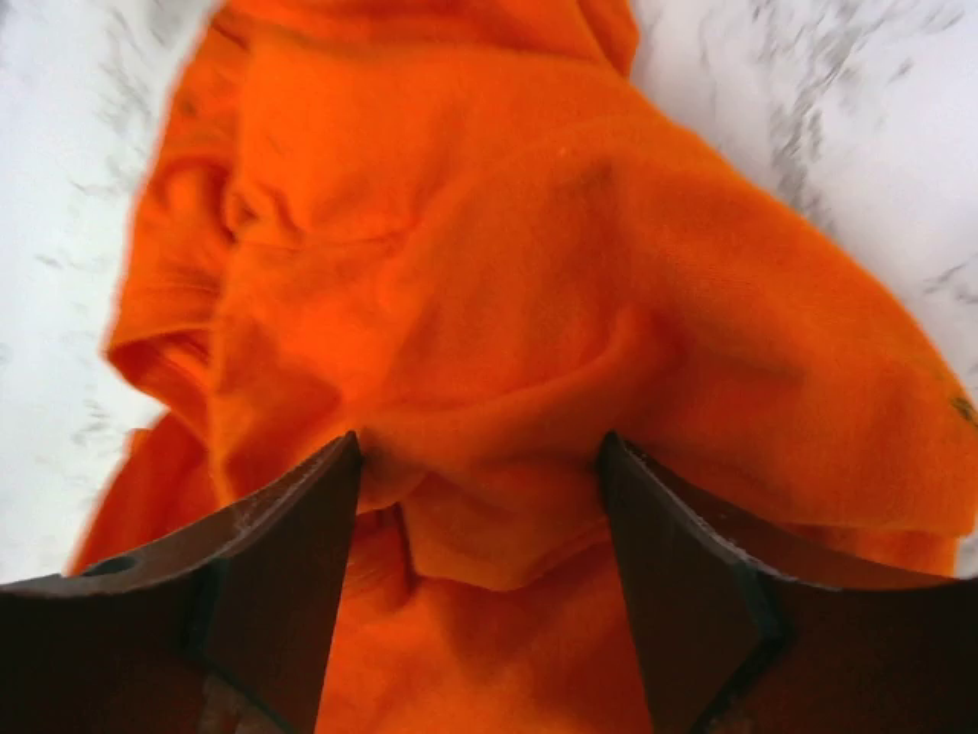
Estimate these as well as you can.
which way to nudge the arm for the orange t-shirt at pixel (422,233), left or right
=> Left.
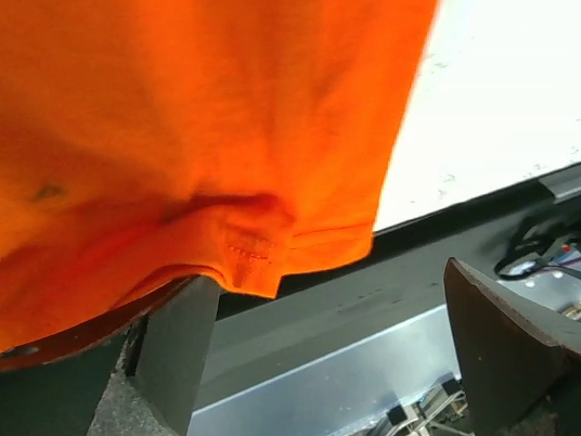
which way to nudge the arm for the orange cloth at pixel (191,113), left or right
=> Left.
